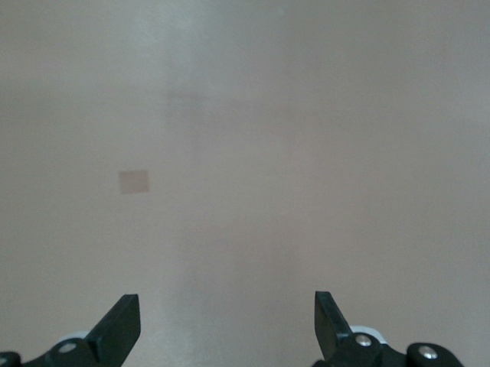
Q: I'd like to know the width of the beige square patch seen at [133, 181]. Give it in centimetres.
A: 2.9 cm
